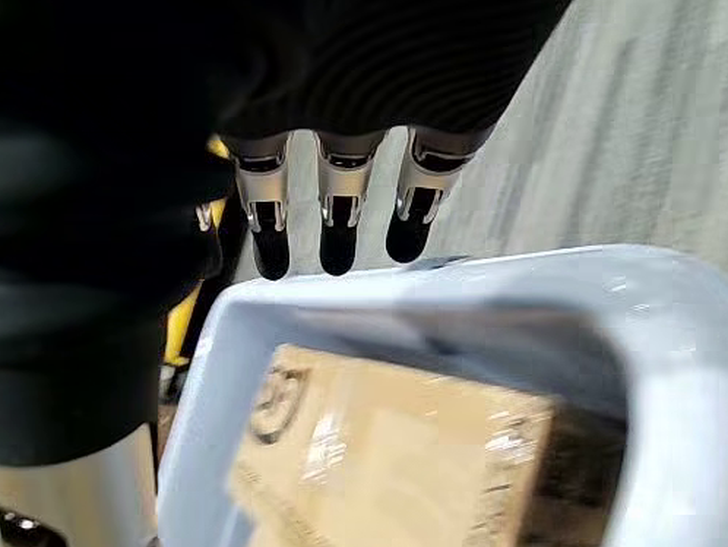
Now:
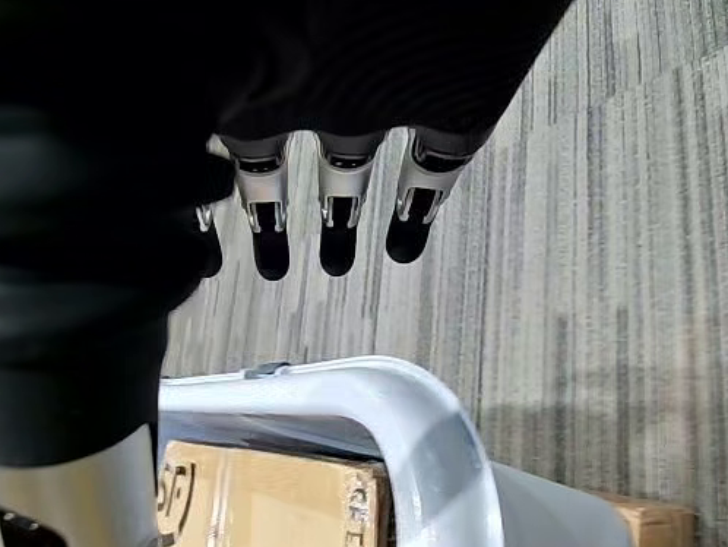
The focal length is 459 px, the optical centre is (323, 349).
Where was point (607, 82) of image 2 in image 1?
out of view
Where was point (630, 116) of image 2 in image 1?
out of view
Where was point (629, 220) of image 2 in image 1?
out of view
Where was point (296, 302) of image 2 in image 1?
hidden
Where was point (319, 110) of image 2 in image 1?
on the gripper
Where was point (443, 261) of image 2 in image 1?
[605, 179]
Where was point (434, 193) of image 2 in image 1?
on the gripper
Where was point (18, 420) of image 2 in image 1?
on the gripper
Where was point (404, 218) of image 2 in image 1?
on the gripper
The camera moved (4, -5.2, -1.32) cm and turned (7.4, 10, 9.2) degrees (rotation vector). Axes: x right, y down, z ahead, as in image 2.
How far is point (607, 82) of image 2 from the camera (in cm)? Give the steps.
In image 1: out of view, so can't triangulate
Estimated depth: about 55.9 cm
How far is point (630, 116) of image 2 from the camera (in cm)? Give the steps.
In image 1: out of view, so can't triangulate
Estimated depth: about 53.2 cm
